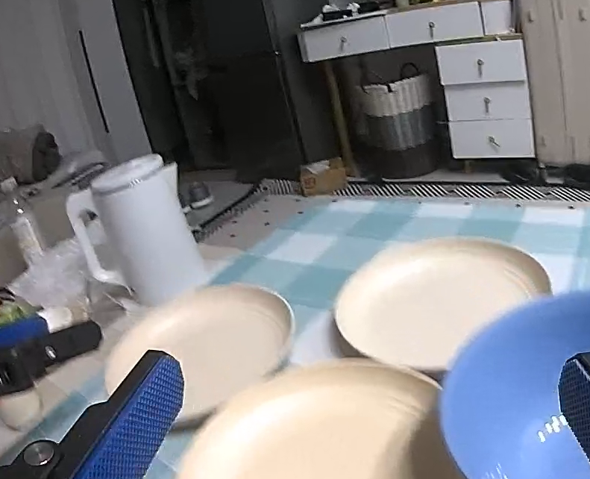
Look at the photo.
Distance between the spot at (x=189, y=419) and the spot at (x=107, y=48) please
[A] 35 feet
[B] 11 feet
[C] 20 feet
B
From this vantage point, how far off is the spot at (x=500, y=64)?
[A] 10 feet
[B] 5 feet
B
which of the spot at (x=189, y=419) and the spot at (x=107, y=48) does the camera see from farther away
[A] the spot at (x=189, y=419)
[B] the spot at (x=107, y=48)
B
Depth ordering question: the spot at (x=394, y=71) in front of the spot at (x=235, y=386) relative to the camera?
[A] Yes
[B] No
B
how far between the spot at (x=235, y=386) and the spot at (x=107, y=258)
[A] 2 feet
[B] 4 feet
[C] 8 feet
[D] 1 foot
A
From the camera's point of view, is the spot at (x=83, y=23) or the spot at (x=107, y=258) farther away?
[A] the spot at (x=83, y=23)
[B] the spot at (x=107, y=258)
A
